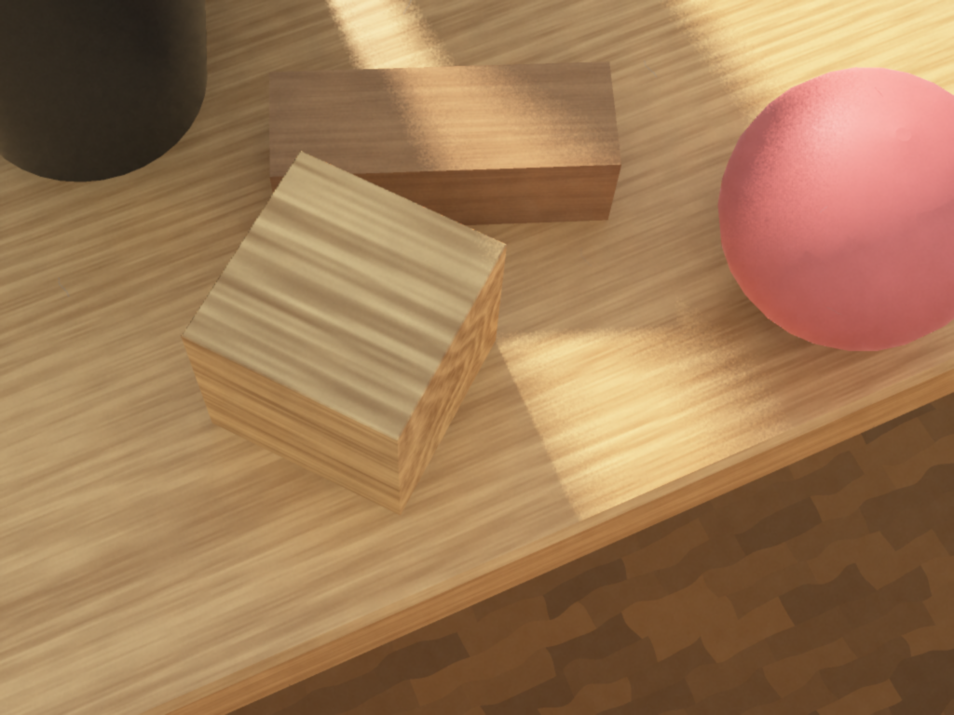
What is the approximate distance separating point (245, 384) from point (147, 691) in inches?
2.92

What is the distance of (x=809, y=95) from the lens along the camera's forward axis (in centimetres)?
32.9

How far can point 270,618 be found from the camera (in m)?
0.335

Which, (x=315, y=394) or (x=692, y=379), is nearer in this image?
(x=315, y=394)

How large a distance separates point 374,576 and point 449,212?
0.312 ft

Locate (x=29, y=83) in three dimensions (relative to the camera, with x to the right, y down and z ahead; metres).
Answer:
(-0.100, -0.062, 0.327)

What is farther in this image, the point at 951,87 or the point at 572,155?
the point at 951,87

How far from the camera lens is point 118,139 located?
362mm

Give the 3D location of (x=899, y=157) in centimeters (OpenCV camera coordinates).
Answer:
(9.1, -4.3, 31.3)

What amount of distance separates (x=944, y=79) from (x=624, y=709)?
0.860m

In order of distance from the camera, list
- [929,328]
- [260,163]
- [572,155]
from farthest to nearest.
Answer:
[260,163] → [572,155] → [929,328]

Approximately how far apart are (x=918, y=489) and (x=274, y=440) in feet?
3.366

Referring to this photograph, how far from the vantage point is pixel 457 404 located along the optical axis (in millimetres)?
354

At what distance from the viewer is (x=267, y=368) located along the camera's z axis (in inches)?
11.99

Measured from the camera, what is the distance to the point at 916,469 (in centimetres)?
127.5

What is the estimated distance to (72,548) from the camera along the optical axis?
1.116 feet

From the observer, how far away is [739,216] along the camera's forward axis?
0.334 metres

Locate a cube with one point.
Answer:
[347,330]
